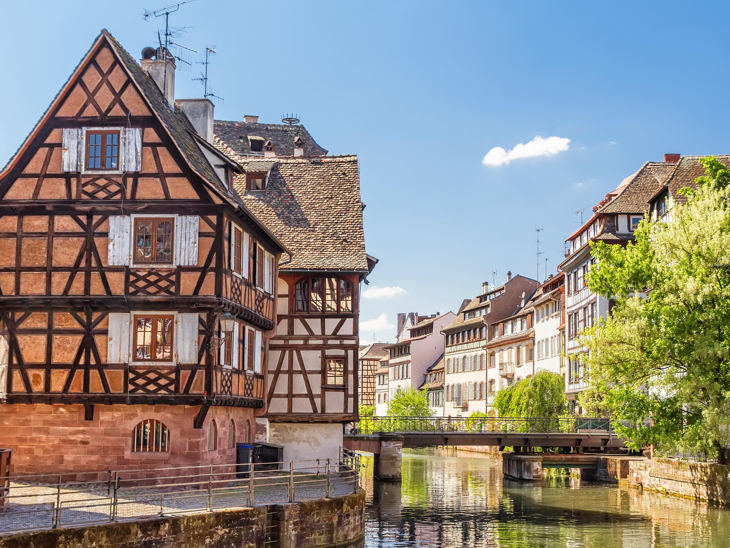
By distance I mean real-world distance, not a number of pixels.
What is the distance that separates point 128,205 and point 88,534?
1117cm

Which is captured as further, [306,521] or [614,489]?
[614,489]

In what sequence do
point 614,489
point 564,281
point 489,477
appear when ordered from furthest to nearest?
point 564,281 → point 489,477 → point 614,489

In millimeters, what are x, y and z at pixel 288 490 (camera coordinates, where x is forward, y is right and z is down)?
(23302, -1819, 5161)

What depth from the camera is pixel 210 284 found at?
2642cm

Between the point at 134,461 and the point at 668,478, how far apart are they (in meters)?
23.8

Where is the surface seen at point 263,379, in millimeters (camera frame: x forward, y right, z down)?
(33427, -3449, 3610)

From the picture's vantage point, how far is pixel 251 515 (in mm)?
21678

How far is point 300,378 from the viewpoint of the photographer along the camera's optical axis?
35.0 m

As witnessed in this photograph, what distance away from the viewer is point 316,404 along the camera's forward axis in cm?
3465

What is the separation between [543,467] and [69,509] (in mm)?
33741

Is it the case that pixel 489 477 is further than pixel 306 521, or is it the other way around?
pixel 489 477

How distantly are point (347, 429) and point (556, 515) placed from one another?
1977 centimetres

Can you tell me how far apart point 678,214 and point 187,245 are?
20.0 m

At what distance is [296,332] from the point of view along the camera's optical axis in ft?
116

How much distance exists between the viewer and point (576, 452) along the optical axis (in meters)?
51.4

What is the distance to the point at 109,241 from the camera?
88.1 feet

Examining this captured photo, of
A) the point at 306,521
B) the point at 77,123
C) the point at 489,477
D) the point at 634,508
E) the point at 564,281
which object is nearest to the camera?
the point at 306,521

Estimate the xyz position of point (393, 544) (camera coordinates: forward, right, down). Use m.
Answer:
(26.53, 0.77, 7.36)

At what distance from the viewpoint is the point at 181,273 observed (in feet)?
87.0

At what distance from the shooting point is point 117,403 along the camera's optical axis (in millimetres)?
25949

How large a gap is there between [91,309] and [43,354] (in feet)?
5.90

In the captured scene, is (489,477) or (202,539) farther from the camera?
(489,477)
